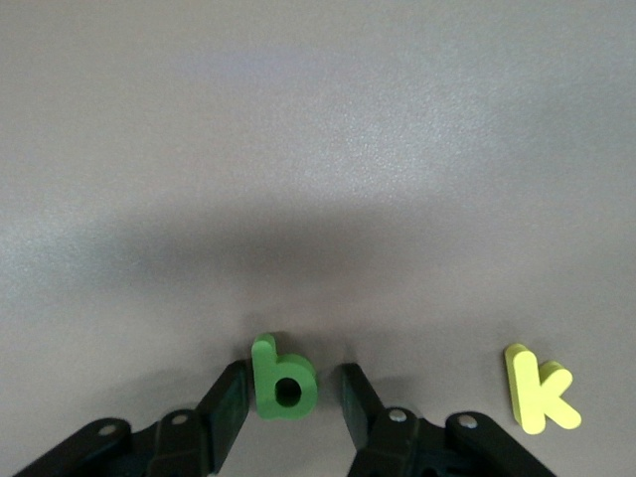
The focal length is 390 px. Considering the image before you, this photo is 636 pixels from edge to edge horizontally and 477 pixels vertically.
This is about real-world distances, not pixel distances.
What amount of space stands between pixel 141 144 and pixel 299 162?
6.0 cm

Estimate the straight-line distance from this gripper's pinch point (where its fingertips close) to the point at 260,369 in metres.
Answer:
0.024

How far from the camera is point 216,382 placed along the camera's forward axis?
0.140m

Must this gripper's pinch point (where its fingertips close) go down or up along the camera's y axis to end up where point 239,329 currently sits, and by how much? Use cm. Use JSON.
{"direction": "up", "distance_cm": 2.5}

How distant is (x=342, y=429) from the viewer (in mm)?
155

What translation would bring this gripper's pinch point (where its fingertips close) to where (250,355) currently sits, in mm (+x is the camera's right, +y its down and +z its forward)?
(-17, -14, -11)

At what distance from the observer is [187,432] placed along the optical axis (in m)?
0.107

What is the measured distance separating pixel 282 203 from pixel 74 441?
9.6 cm

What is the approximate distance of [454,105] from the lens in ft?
0.459

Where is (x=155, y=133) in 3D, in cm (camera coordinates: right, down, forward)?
(-6.2, -4.0, 14.4)

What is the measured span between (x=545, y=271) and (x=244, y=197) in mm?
118

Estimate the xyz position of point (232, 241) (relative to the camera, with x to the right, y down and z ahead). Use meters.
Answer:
(-0.034, 0.001, 0.148)

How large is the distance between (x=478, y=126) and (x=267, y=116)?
0.078 m

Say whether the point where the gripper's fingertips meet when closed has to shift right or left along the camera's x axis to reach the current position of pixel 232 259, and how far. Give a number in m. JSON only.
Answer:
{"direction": "left", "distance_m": 0.023}

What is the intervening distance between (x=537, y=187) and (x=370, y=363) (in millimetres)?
92

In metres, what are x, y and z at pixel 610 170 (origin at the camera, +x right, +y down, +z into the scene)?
(0.107, -0.026, 0.141)

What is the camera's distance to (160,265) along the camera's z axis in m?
0.150

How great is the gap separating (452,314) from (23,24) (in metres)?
0.194

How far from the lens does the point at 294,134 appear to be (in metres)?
0.143

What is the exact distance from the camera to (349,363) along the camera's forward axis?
5.98 inches

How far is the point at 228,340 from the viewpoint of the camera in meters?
0.152

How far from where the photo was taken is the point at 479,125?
0.140m
